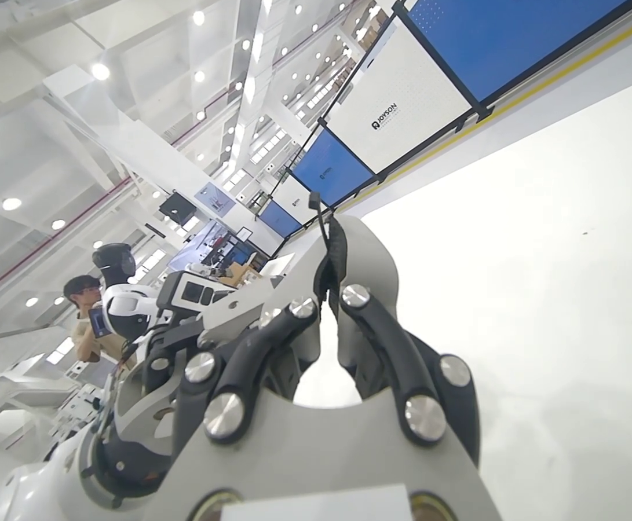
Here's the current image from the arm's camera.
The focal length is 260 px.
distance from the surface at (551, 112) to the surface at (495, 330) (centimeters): 176.8
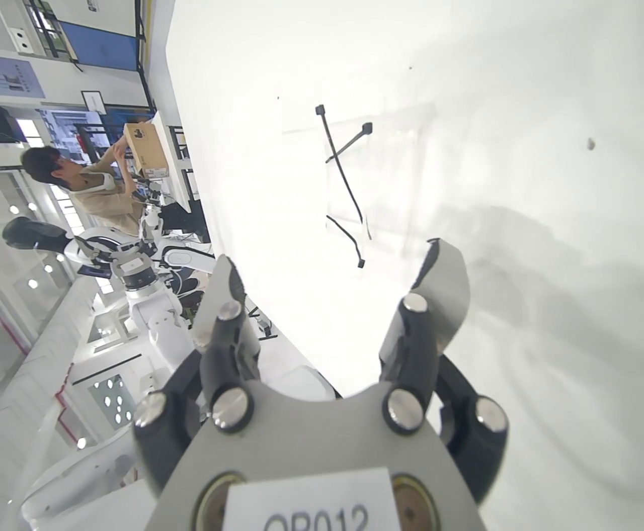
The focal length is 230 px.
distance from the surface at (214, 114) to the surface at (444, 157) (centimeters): 41.8
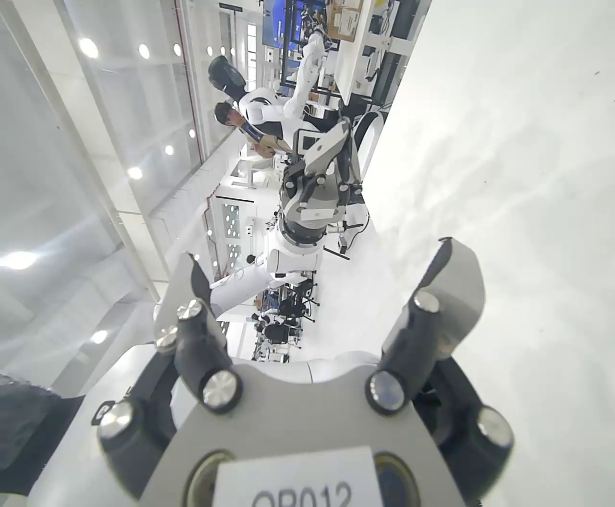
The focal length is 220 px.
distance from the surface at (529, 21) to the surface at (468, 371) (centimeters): 32.5
